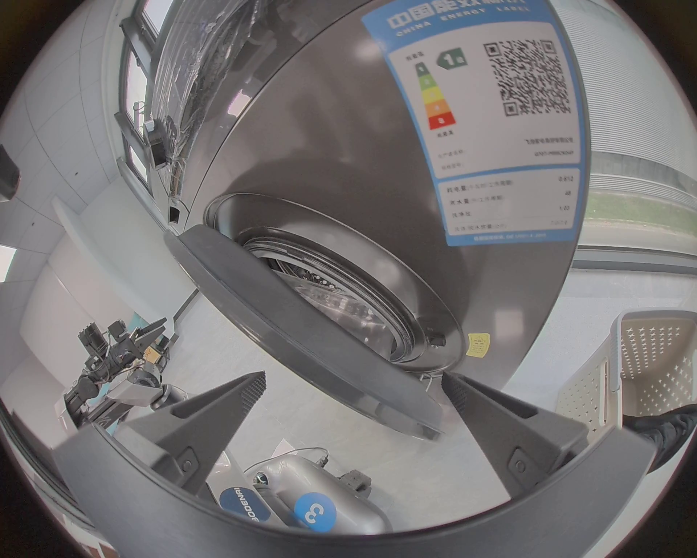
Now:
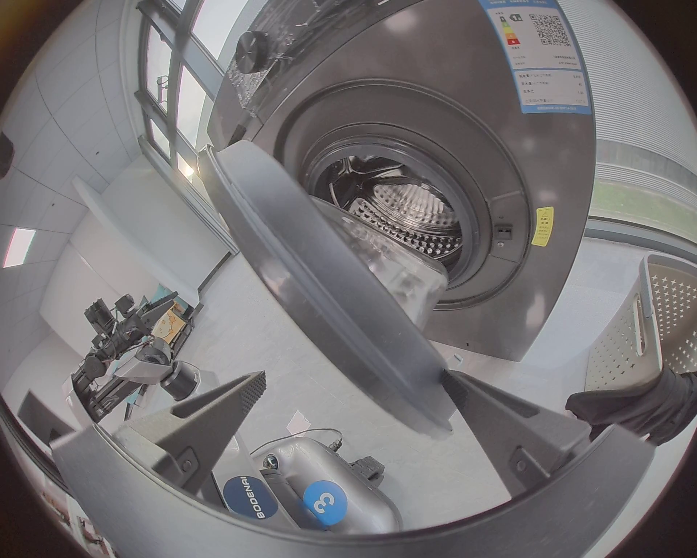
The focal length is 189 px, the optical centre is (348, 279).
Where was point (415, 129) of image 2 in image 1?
[320, 247]
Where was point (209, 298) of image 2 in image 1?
[184, 329]
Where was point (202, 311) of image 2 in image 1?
[178, 343]
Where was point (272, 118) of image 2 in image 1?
[194, 209]
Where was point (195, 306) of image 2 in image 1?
[170, 337]
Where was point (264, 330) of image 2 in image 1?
[236, 369]
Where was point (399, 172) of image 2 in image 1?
hidden
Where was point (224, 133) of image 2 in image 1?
[164, 207]
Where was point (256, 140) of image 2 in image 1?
[190, 221]
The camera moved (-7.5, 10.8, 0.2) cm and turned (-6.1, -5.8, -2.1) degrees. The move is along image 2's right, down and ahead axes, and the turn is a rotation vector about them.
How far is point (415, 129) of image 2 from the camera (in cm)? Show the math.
Same point in image 1: (320, 247)
Lens distortion: too large to triangulate
Depth: about 15.6 cm
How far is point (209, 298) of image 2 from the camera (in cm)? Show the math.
Same point in image 1: (184, 329)
Lens distortion: too large to triangulate
Depth: about 255.2 cm
